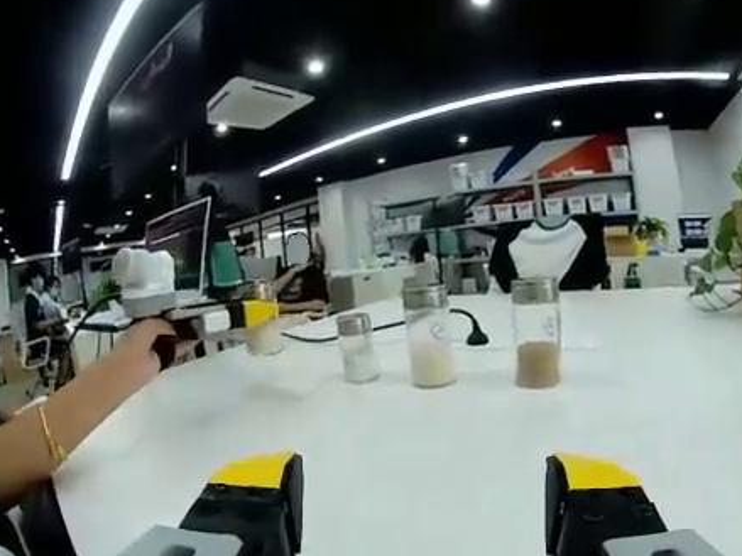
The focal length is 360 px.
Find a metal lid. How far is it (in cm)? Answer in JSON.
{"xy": [538, 289], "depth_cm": 36.9}
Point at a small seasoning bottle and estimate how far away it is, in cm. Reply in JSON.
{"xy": [354, 325], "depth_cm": 45.5}
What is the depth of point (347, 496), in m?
0.226
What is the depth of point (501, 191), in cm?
511.0
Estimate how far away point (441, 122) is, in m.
4.807
